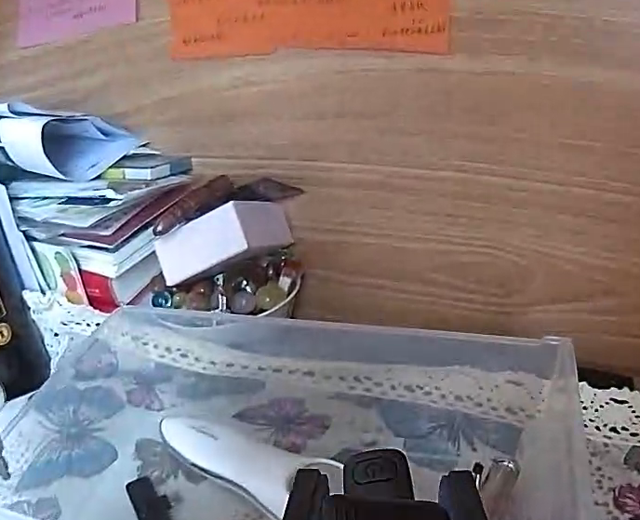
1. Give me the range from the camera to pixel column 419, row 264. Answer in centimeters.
40.5 cm
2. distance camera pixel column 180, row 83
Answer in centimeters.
42.1 cm
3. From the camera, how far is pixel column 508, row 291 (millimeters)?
385 mm
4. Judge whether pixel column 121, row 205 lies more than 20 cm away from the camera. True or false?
True
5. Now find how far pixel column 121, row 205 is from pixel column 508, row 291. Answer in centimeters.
26.8 cm
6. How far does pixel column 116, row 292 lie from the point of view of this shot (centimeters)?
38.6 cm
